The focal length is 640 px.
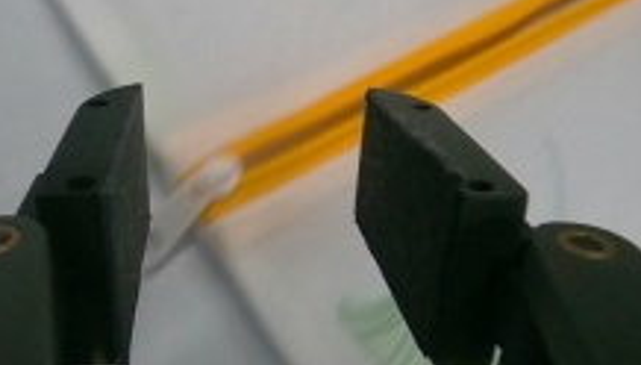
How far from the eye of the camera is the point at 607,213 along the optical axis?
0.17 m

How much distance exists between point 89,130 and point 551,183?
11.9 cm

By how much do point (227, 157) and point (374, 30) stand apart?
0.176ft

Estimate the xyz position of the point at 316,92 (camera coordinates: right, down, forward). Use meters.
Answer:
(-0.002, -0.021, 0.152)

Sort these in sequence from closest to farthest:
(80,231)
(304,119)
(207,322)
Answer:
(80,231) < (207,322) < (304,119)

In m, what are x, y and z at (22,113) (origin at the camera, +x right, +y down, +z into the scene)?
(-0.063, -0.015, 0.126)

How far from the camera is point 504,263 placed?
0.08 metres

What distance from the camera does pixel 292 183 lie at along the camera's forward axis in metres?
0.14

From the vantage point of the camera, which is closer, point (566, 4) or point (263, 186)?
point (263, 186)

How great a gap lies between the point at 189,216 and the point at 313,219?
0.090 ft

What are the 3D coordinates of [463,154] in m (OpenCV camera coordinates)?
(0.018, -0.004, 0.089)

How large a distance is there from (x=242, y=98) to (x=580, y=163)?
0.289 feet

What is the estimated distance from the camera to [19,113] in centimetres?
12.6

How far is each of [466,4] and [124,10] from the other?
0.09 metres

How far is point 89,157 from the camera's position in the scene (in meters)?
0.08

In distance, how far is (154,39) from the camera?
14.2 cm

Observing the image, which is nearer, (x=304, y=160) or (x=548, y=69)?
(x=304, y=160)

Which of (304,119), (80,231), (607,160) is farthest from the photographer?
(607,160)

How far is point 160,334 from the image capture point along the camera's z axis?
123 millimetres

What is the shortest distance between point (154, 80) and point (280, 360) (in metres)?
0.07

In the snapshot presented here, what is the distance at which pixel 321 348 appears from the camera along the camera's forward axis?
133mm

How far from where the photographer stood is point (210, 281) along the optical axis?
0.13 m

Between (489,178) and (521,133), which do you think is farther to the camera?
(521,133)
